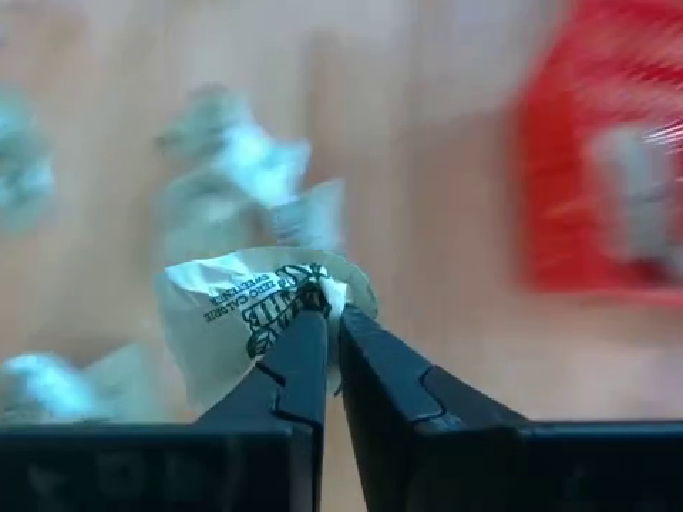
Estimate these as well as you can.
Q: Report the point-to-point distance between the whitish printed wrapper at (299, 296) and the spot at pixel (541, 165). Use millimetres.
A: 121
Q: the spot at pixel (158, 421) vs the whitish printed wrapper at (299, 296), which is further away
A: spot at pixel (158, 421)
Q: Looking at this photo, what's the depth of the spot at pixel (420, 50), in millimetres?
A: 210
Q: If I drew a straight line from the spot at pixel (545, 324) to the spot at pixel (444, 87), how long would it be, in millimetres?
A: 109
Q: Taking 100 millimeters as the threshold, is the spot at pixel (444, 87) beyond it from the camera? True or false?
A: true
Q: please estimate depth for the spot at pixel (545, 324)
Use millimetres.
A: 192
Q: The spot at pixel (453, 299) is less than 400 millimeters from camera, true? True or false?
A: true
